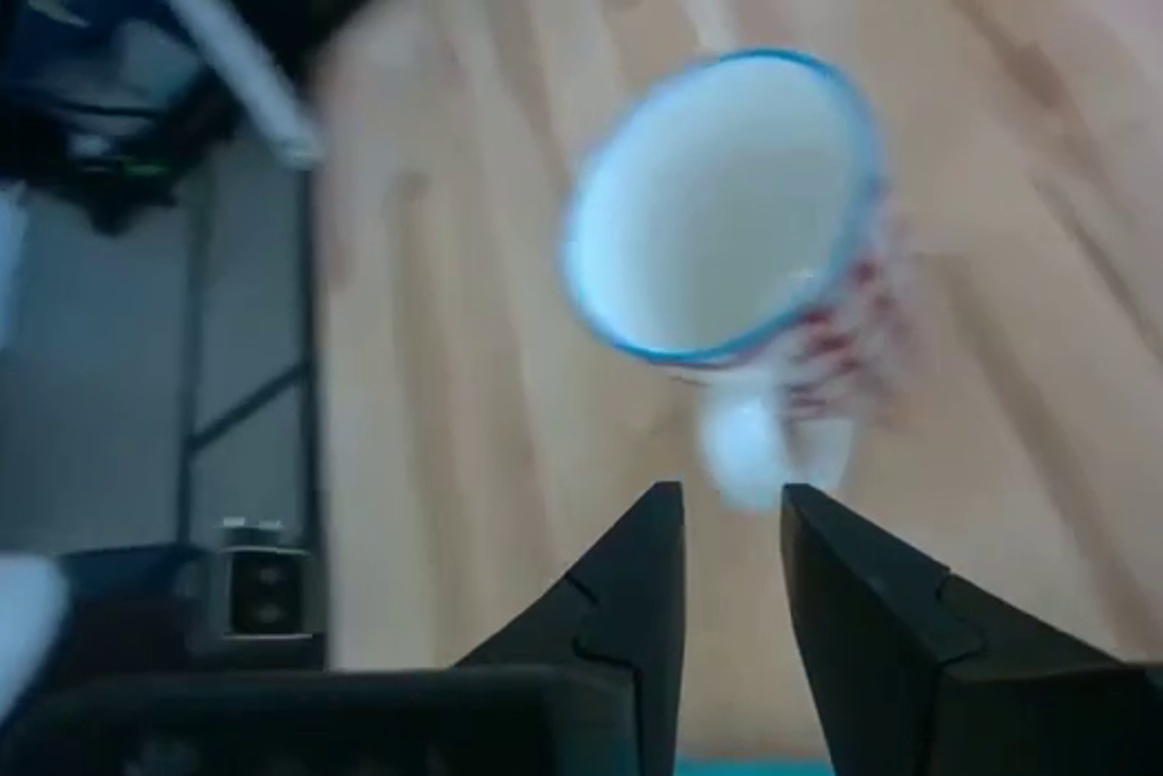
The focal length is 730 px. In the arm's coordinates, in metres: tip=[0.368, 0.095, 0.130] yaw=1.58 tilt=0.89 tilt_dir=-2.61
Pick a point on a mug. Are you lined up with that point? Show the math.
Mug: pixel (740, 271)
Where the gripper would land if lowered straight down: (956, 597)
Offset right in the image ≈ -0.023 m
Offset up in the image ≈ 0.073 m
Image right, in the arm's axes = (cos(yaw), sin(yaw)) = (cos(1.58), sin(1.58)) = (-0.009, 1.000)
Image up, in the arm's axes = (-sin(yaw), cos(yaw)) = (-1.000, -0.009)
Move = offset right × image right + offset up × image up = -0.023 × (-0.009, 1.000) + 0.073 × (-1.000, -0.009) = (-0.073, -0.024) m
Target = tip + move = (0.368, 0.095) + (-0.073, -0.024) = (0.295, 0.071) m
Length of the move = √((-0.073)² + (-0.024)²) = 0.077 m
Lined up (within 0.02 m)? 0.077 ≥ 0.02, so no
